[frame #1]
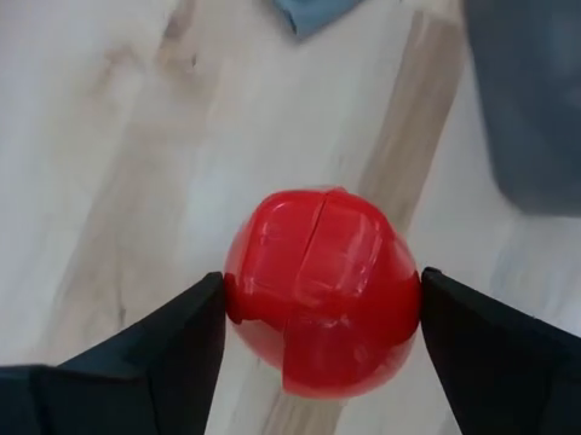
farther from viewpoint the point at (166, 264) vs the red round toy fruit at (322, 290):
The point at (166, 264).
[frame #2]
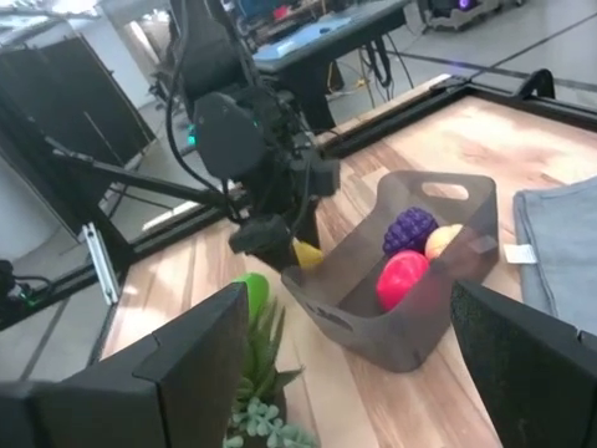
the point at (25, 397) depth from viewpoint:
1.4 in.
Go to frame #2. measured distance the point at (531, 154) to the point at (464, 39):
161.4 in.
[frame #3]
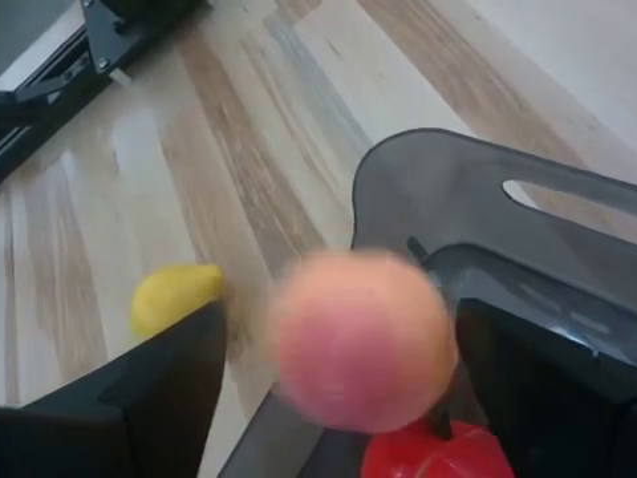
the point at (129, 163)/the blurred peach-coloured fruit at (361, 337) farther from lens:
The point at (129, 163).
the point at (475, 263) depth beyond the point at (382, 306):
4.5 in.
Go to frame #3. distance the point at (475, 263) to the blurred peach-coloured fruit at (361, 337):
5.3 in.
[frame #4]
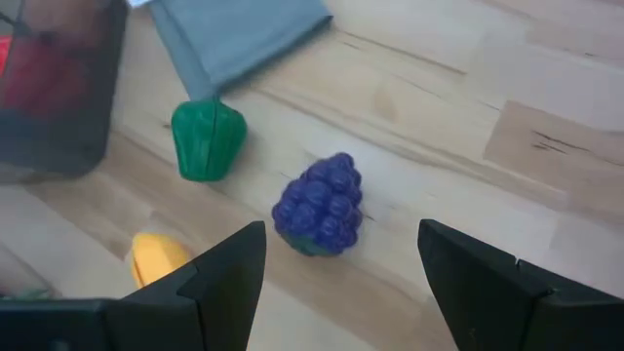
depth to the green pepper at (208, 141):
7.6 in.
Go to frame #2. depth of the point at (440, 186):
16.8 in.
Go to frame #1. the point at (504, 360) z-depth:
2.7 in.
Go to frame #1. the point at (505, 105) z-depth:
6.3 in.
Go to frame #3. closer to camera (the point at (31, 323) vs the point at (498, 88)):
The point at (498, 88).
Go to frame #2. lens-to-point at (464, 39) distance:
156.1 in.
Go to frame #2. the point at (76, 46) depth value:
171.2 in.
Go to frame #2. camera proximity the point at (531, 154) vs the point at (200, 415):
The point at (200, 415).
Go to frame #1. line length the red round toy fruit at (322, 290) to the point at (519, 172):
4.7 in.
